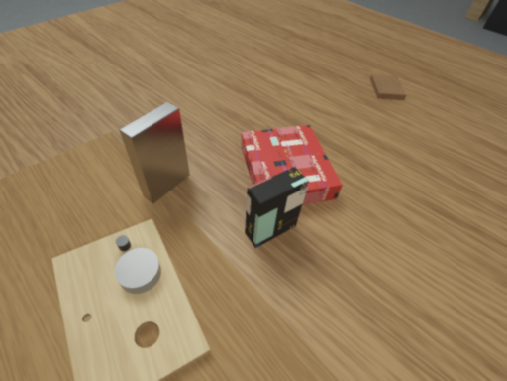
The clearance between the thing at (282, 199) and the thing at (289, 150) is 6 millimeters.
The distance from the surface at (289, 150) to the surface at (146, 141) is 159 millimeters.
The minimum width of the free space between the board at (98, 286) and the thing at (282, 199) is 75 millimeters.
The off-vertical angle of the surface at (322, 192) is 1 deg.
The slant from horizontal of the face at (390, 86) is 0 deg.
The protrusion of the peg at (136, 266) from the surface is 13 millimeters.
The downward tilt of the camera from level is 50 deg.
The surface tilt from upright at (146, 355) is 90 deg.
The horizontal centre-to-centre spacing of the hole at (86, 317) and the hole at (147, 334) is 51 millimeters.
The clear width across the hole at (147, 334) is 19 millimeters.
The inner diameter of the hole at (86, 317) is 7 millimeters.
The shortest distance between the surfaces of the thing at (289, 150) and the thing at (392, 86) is 162 millimeters.
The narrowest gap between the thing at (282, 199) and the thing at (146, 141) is 97 millimeters.
